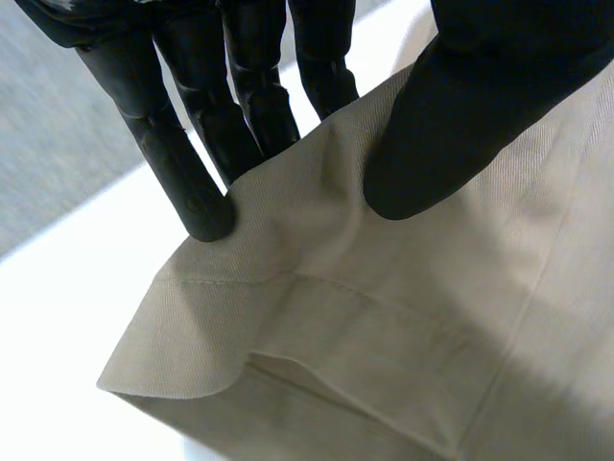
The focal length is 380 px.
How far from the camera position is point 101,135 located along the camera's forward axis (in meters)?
0.554

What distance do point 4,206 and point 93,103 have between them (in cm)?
19.3

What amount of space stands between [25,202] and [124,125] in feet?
0.586

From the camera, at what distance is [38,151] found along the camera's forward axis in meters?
0.525

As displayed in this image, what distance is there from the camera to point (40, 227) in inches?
22.05

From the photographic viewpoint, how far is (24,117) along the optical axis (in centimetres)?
50.4

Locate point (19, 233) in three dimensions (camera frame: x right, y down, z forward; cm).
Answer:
(-42.5, 0.0, 55.0)

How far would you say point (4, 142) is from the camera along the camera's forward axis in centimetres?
50.4

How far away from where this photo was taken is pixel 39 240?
0.527 meters

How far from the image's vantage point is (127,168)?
1.916 feet

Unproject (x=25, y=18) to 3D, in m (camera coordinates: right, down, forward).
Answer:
(-0.354, -0.269, 0.469)

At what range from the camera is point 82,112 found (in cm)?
53.2

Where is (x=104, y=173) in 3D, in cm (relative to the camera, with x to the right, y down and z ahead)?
(-31.2, -9.2, 57.3)

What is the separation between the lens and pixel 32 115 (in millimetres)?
507
